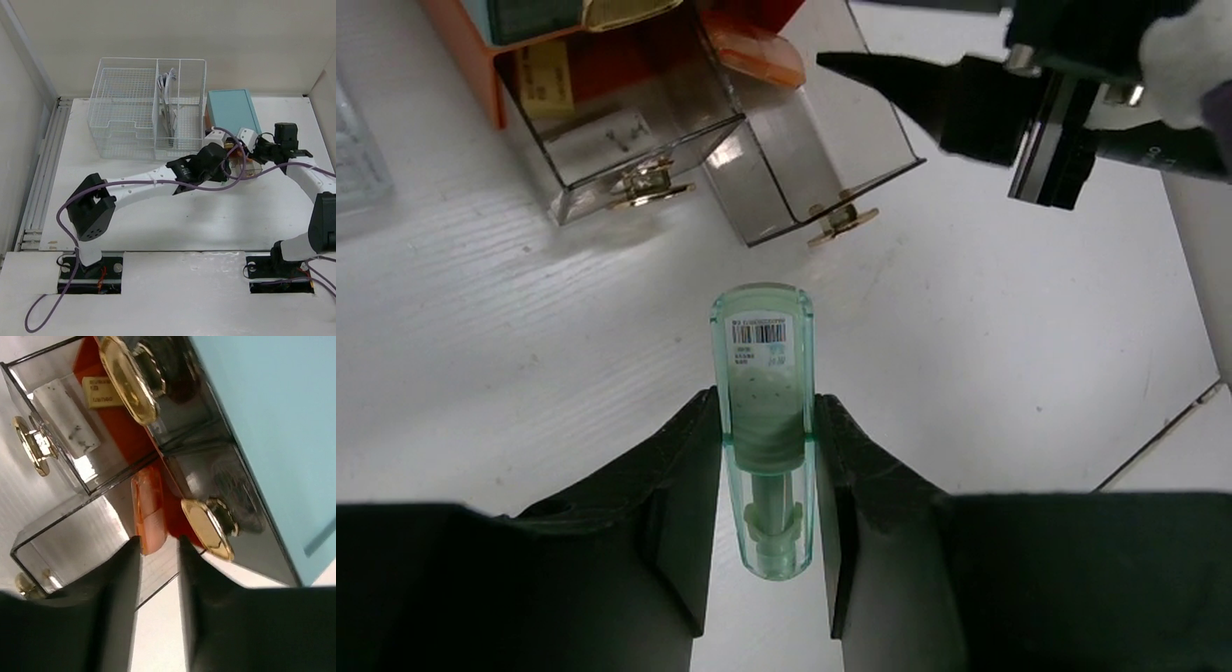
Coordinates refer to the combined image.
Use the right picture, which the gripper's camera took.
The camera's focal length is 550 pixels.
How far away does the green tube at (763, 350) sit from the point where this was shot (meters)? 0.135 meters
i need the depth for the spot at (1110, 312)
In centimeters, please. 43.1 centimeters
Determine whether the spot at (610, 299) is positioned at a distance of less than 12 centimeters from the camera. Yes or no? No
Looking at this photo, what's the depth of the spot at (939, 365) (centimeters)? 35.6 centimeters
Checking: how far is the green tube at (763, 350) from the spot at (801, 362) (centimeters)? 1.0 centimeters
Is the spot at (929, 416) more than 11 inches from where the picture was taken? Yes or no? Yes
